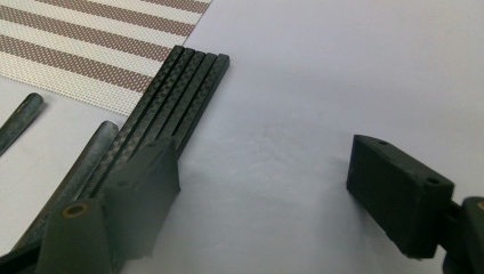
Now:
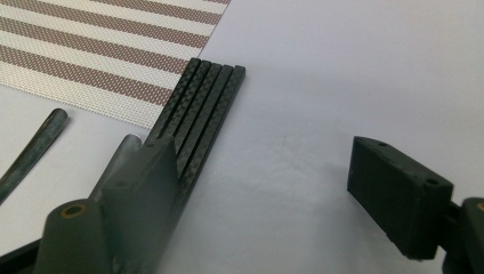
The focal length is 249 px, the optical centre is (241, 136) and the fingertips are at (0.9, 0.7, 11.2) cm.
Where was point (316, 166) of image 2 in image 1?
[298, 157]
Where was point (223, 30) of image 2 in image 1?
[209, 19]
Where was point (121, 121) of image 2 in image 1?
[99, 107]
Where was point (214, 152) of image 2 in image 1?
[192, 140]
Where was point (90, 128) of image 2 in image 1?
[66, 114]
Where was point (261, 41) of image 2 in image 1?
[248, 31]
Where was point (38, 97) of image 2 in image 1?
[14, 81]
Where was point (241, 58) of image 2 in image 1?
[226, 48]
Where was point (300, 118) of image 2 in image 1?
[284, 109]
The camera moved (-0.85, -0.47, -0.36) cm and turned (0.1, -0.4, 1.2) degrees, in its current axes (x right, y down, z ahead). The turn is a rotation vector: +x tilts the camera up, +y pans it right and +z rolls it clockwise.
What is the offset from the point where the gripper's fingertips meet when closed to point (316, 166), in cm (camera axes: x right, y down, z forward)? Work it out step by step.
Match in image 1: (298, 157)
Lens distortion: small
Without the rotation = (298, 157) rotated by (-0.1, 0.4, -1.2) degrees = (300, 156)
Shift in x = 300 - 316 = -16 px
Pixels from centre = 300 - 241 = 59 px
Depth = (focal length * move right - pixels from centre * move ahead) / shift = (249 * (-0.85) - 59 * (-0.36)) / (-16) = (-211.65 - (-21.24)) / (-16) = -190.41 / (-16) = 11.9 cm
Right of the camera = (x - centre x) * depth / focal length = (316 - 241) * 11.9 / 249 = 3.6 cm
Down from the camera = (y - centre y) * depth / focal length = (166 - 136) * 11.9 / 249 = 1.4 cm
Offset = (right, down, depth) - fingertips = (3.6, 1.4, 11.9) - (0.9, 0.7, 11.2) = (2.7, 0.7, 0.7) cm
Between the fingers? maybe
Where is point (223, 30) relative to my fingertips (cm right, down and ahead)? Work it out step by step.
Match in image 1: (209, 19)
Lens distortion: small
Without the rotation = (209, 19) rotated by (-0.1, 0.4, -1.2) degrees = (208, 20)
Shift in x = 208 - 223 = -15 px
Pixels from centre = 208 - 241 = -33 px
Depth = (focal length * move right - pixels from centre * move ahead) / shift = (249 * (-0.85) - (-33) * (-0.36)) / (-15) = (-211.65 - 11.88) / (-15) = -223.53 / (-15) = 14.9 cm
Right of the camera = (x - centre x) * depth / focal length = (223 - 241) * 14.9 / 249 = -1.1 cm
Down from the camera = (y - centre y) * depth / focal length = (30 - 136) * 14.9 / 249 = -6.3 cm
Offset = (right, down, depth) - fingertips = (-1.1, -6.3, 14.9) - (0.9, 0.7, 11.2) = (-2.0, -7.0, 3.7) cm
Between the fingers? no
